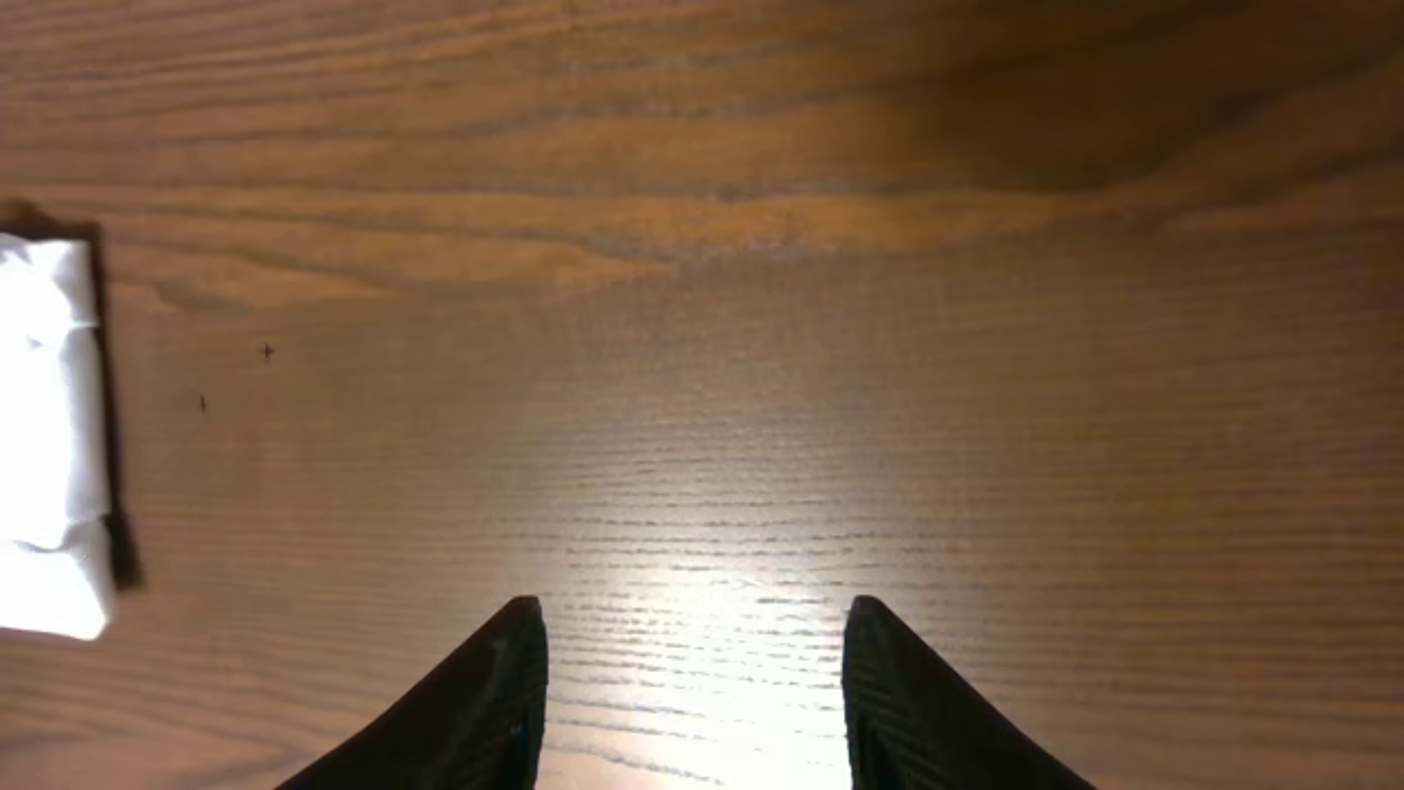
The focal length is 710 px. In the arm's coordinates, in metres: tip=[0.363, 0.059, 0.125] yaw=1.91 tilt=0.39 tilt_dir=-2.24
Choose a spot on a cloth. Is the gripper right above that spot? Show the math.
Cloth: pixel (55, 497)
Spot straight below the gripper: (789, 461)
Gap right in the picture ≈ -0.284 m
Gap up in the picture ≈ -0.027 m
Picture right, in the arm's axes = (cos(yaw), sin(yaw)) = (cos(1.91), sin(1.91)) = (-0.333, 0.943)
Picture up, in the arm's axes = (-sin(yaw), cos(yaw)) = (-0.943, -0.333)
Move = gap right × picture right + gap up × picture up = -0.284 × (-0.333, 0.943) + (-0.027) × (-0.943, -0.333) = (0.120, -0.259) m
New position = tip + move = (0.363, 0.059) + (0.120, -0.259) = (0.483, -0.200) m
Length of the move = √(0.120² + (-0.259)²) = 0.285 m
Lined up (within 0.02 m)? 0.285 ≥ 0.02, so no
